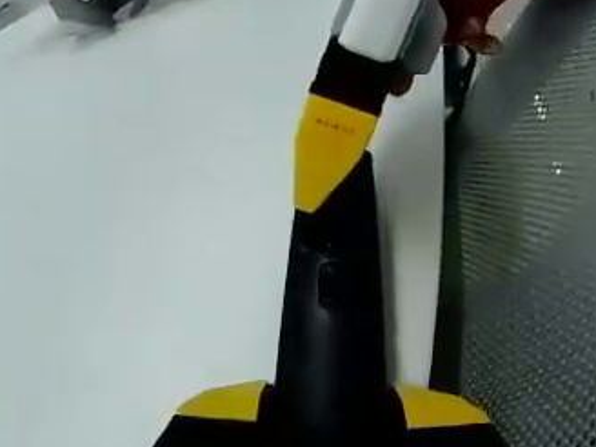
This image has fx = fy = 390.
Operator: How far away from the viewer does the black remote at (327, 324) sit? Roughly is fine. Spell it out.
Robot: one hundred nineteen millimetres
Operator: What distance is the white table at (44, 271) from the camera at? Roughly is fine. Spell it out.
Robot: one hundred seventy-five millimetres
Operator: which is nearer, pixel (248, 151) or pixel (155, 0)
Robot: pixel (248, 151)
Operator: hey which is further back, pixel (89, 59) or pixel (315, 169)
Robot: pixel (89, 59)
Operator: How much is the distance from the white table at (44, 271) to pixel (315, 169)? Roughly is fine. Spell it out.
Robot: one hundred fifty-seven millimetres
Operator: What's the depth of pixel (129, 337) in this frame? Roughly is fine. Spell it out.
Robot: one hundred forty-nine millimetres
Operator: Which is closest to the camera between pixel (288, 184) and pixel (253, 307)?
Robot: pixel (253, 307)
